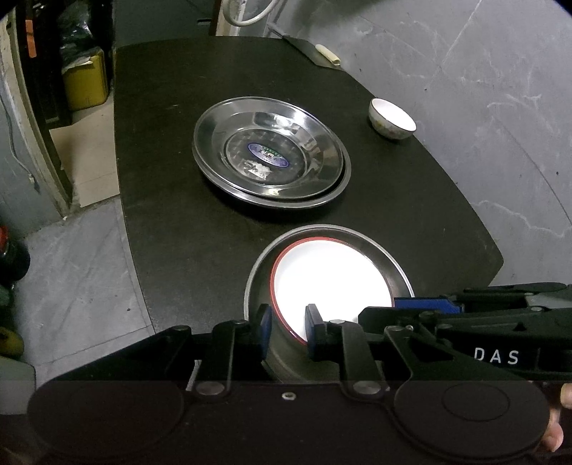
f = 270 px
Length of the straight line joining point (402,38) and the black table at (161,215) in cm? Round it.
52 centimetres.
Can you tell how far the black table at (161,215) is from the camera in cm? Round it.
22 centimetres.
How much distance separates the camera from the steel bowl at (390,262) in cm? Round it.
21 centimetres.
Could you estimate how far the small white bowl at (391,119) is from the camera in cm? Round it.
39 centimetres.
Report the point-to-point distance between the pale handle at (329,55) and the steel bowl at (390,262). Give it in cm. Round it.
55 centimetres.
Say the depth of the pale handle at (329,55). Give it in cm. Round it.
51 centimetres.
What's nearer the camera in this picture, point (383,194) or point (287,68)?
Point (383,194).
Work out how far point (437,47) is from the camera's viewpoint. Give it in cm. Round it.
31 centimetres.
